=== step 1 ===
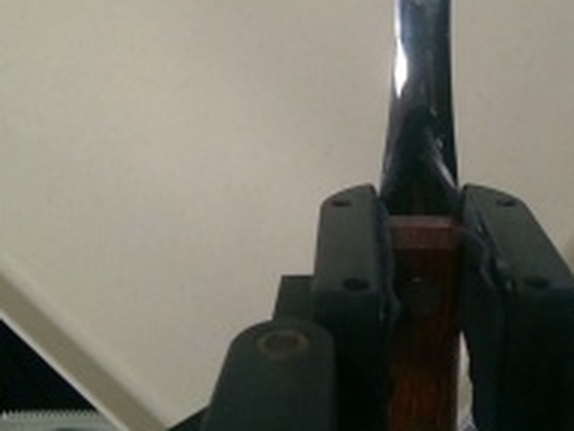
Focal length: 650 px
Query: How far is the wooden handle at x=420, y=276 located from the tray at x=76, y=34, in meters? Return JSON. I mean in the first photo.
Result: {"value_m": 0.199}
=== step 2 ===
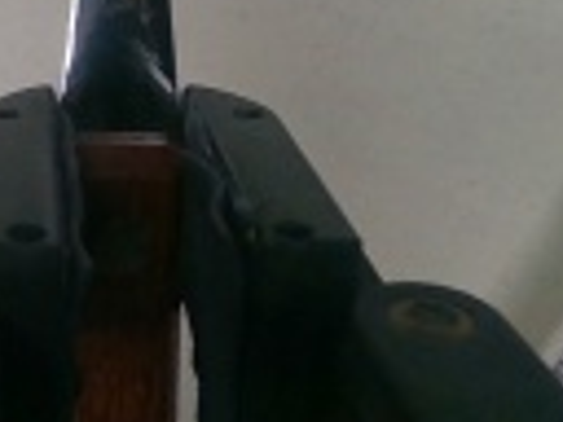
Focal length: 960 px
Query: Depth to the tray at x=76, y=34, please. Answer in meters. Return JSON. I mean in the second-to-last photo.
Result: {"value_m": 0.248}
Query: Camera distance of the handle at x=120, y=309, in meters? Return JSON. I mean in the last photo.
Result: {"value_m": 0.093}
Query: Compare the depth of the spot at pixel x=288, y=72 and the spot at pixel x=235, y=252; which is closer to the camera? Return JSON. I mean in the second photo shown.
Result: {"value": "spot at pixel x=235, y=252"}
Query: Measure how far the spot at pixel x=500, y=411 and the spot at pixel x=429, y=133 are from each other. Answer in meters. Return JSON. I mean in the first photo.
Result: {"value_m": 0.040}
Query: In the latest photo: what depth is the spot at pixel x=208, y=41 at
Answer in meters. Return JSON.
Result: {"value_m": 0.165}
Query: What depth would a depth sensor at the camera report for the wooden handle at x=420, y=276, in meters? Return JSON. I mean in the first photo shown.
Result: {"value_m": 0.091}
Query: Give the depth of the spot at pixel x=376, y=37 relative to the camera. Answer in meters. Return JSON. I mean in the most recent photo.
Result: {"value_m": 0.165}
